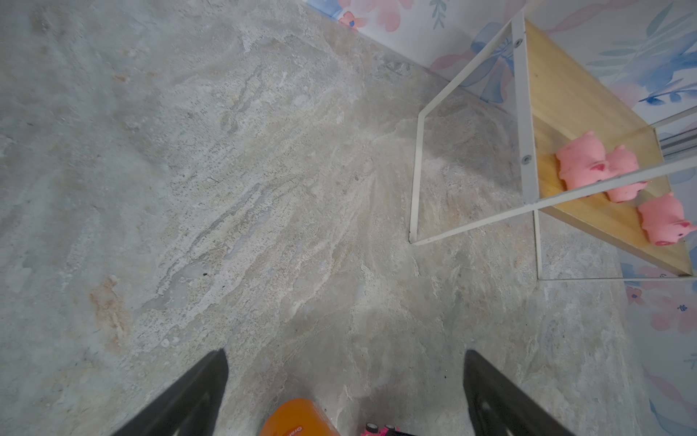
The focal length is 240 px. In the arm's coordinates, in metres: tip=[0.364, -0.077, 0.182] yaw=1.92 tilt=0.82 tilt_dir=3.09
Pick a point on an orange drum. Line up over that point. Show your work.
Orange drum: at (298, 418)
Going straight down, the gripper lands at: (274, 323)
Error right in the image ≈ 0.018 m
Error up in the image ≈ -0.065 m
Image right, in the arm's axes = (cos(yaw), sin(yaw)) = (cos(1.92), sin(1.92)) = (-0.342, 0.940)
Image up, in the arm's axes = (-sin(yaw), cos(yaw)) = (-0.940, -0.342)
Move = error right × image right + error up × image up = 0.018 × (-0.342, 0.940) + (-0.065) × (-0.940, -0.342) = (0.055, 0.039) m
Target = tip + move = (0.364, -0.077) + (0.055, 0.039) = (0.419, -0.038) m
Length of the move = √(0.055² + 0.039²) = 0.067 m
Lined up already (within 0.02 m)? 0.067 ≥ 0.02, so no
